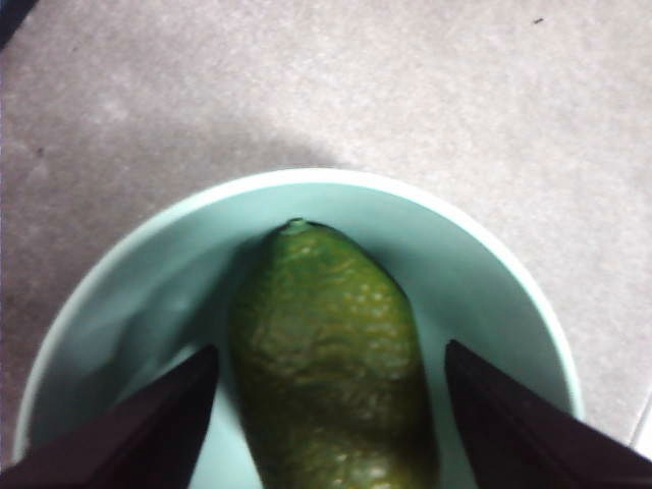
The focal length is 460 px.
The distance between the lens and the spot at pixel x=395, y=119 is 16.7 cm.
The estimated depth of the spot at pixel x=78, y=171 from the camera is 15.0 cm.
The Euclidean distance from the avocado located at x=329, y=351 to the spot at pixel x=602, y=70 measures 16.0 cm.
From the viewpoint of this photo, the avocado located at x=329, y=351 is 10.5 cm away.
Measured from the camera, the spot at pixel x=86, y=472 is 7.0 cm away.
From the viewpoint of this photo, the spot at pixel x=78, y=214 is 14.9 cm away.
